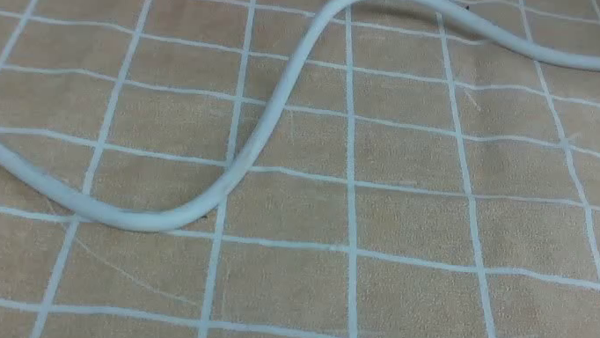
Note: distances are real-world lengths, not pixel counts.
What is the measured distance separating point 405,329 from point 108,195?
0.113 metres

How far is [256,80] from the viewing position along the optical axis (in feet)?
1.146

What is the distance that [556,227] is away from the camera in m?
0.309

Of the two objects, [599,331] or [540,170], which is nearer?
[599,331]

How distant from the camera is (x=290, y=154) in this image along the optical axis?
1.034 feet

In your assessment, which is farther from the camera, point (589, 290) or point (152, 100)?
point (152, 100)

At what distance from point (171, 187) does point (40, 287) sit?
0.204 feet

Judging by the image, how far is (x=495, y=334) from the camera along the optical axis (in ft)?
0.862

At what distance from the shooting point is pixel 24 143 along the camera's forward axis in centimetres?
29.5

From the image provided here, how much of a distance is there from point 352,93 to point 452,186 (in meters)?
0.066

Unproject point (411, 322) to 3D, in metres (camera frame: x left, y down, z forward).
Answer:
(-0.037, 0.051, 0.261)

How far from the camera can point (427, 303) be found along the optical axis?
269 millimetres

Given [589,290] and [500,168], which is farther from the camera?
[500,168]

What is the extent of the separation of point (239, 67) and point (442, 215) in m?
0.114

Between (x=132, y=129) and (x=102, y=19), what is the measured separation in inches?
3.05

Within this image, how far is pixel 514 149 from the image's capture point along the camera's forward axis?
341 mm

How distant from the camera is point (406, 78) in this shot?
368 mm

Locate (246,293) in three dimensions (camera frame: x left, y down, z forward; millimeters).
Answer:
(18, 41, 259)

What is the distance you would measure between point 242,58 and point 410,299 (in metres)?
0.145

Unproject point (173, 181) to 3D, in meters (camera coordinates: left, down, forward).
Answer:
(0.046, 0.005, 0.292)

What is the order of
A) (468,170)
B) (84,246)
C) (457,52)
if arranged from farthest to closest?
(457,52)
(468,170)
(84,246)

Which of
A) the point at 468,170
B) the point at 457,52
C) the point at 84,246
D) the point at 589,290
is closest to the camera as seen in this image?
the point at 84,246

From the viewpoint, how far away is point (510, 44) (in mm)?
399
